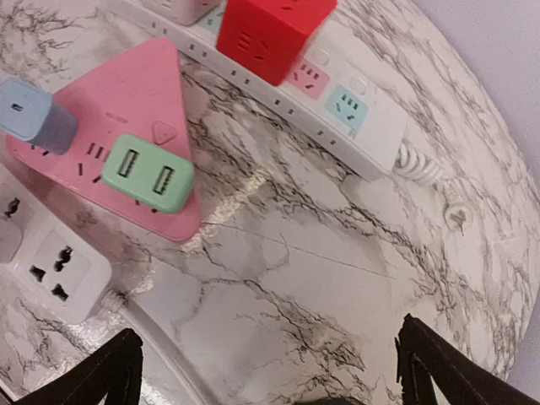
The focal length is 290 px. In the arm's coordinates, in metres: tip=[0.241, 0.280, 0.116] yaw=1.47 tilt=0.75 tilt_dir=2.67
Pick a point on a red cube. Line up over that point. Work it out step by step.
Red cube: at (265, 34)
Spot straight below the gripper: (216, 309)
Offset right in the image ≈ 0.013 m
Offset up in the image ≈ 0.170 m
Image right, in the arm's axes = (cos(yaw), sin(yaw)) = (cos(1.47), sin(1.47)) = (0.101, 0.995)
Image up, in the arm's axes = (-sin(yaw), cos(yaw)) = (-0.995, 0.101)
Move = offset right × image right + offset up × image up = 0.013 × (0.101, 0.995) + 0.170 × (-0.995, 0.101) = (-0.168, 0.030) m
Target = tip + move = (0.241, 0.280) + (-0.168, 0.030) = (0.073, 0.310) m
Distance to move = √((-0.168)² + 0.030²) = 0.171 m
Lined up before moving (within 0.02 m)? 0.171 ≥ 0.02, so no
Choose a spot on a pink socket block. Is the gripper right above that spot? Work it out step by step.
Pink socket block: at (306, 76)
Spot straight below the gripper: (216, 309)
Offset right in the image ≈ 0.062 m
Offset up in the image ≈ 0.176 m
Image right, in the arm's axes = (cos(yaw), sin(yaw)) = (cos(1.47), sin(1.47)) = (0.101, 0.995)
Image up, in the arm's axes = (-sin(yaw), cos(yaw)) = (-0.995, 0.101)
Move = offset right × image right + offset up × image up = 0.062 × (0.101, 0.995) + 0.176 × (-0.995, 0.101) = (-0.169, 0.079) m
Target = tip + move = (0.241, 0.280) + (-0.169, 0.079) = (0.072, 0.359) m
Distance to move = √((-0.169)² + 0.079²) = 0.187 m
Lined up (within 0.02 m)? 0.187 ≥ 0.02, so no
